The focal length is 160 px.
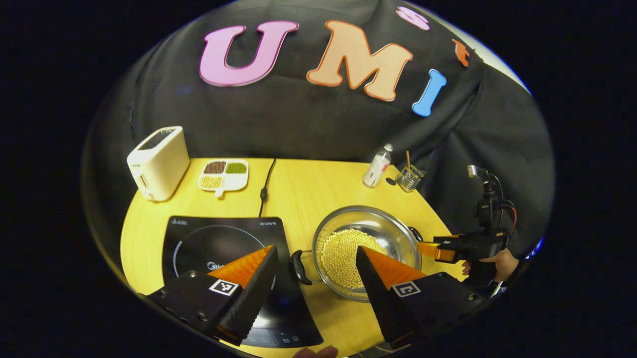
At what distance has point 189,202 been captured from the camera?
322mm

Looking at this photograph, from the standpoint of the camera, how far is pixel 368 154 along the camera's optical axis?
0.705m

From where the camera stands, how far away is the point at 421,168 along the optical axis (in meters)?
0.777

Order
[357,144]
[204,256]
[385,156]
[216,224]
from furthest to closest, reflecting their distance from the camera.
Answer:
[357,144] > [385,156] > [216,224] > [204,256]

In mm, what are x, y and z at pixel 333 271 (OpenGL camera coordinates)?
(27, -195, -259)

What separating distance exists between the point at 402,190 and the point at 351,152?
0.957 ft

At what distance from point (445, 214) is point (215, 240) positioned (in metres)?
1.049

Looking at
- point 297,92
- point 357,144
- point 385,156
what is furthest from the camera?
point 357,144

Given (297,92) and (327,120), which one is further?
(327,120)

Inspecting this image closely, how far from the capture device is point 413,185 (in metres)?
0.587

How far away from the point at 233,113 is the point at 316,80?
0.285 m

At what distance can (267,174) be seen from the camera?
493 mm

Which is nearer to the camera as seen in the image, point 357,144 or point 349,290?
point 349,290

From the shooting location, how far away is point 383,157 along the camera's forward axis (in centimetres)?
48.8

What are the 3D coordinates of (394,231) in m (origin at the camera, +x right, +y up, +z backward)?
(0.187, -0.141, -0.347)

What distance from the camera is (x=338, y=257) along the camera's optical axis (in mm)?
290

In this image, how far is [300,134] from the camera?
0.543 meters

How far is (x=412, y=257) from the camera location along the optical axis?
283 mm

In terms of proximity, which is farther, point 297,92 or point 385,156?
point 385,156

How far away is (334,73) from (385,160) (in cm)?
36.2

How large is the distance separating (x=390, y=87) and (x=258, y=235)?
2.138 feet

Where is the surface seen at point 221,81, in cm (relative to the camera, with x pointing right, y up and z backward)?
(-29.2, 34.0, -31.4)

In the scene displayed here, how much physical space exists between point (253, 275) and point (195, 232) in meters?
0.252
